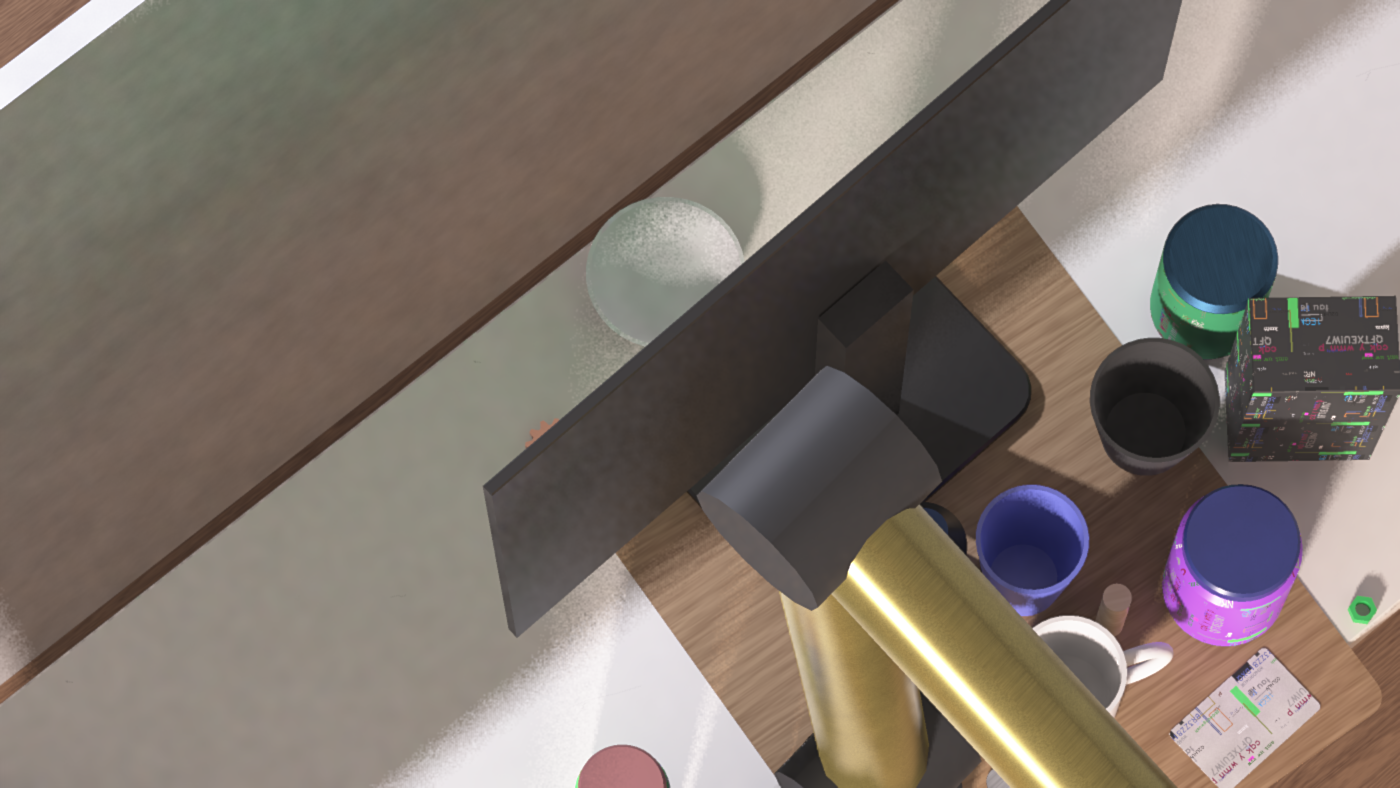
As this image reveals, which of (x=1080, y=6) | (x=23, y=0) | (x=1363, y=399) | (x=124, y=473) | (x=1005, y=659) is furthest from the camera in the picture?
(x=23, y=0)

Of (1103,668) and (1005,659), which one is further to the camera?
(1103,668)

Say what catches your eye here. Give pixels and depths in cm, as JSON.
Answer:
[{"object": "cup", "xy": [1153, 404], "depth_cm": 326.0}]

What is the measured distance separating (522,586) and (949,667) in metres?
0.449

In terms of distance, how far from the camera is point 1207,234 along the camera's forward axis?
318.2cm

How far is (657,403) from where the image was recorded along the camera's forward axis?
9.405 ft

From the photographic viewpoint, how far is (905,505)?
2.586 metres

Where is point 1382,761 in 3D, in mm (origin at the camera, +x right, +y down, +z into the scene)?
(528, 284, 3847)

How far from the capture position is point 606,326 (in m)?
3.282

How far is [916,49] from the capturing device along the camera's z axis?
3.335 metres

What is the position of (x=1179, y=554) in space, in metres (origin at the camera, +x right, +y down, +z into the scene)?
(0.301, 0.101, 3.126)

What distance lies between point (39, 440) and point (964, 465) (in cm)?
66.8

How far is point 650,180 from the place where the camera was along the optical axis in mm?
3983

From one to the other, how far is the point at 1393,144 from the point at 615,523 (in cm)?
63.7

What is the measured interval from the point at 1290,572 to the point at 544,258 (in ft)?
3.322

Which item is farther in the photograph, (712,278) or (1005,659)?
(712,278)

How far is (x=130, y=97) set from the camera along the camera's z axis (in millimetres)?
3055

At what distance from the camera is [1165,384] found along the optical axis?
324.5 centimetres
